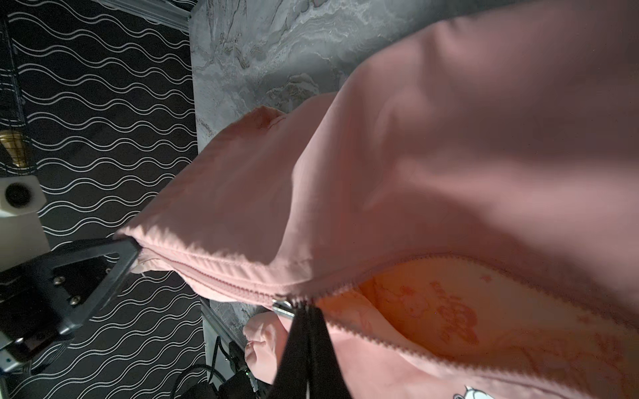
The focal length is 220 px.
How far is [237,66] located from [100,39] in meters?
0.35

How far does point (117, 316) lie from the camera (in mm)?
547

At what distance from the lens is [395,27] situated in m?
0.20

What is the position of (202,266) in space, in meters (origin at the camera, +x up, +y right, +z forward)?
(-0.044, -0.068, 0.146)

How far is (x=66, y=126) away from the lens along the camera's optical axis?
457 millimetres

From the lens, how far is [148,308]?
1.942 feet

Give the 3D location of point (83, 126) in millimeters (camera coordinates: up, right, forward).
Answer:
(136, -479, 476)

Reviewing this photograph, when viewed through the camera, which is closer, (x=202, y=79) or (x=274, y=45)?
(x=274, y=45)

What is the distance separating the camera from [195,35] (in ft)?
1.68

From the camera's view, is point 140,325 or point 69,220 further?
point 140,325

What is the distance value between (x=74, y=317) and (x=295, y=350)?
0.24m

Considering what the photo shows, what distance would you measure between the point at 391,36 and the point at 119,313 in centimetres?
76.2

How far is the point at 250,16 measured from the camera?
0.36 metres

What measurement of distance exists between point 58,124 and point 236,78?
381 mm

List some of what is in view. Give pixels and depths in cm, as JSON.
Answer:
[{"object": "metal slider", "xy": [283, 308], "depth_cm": 10.5}]

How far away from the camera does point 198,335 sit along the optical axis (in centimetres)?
69.8

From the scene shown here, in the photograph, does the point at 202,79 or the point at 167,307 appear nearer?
the point at 202,79

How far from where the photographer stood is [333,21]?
251 mm
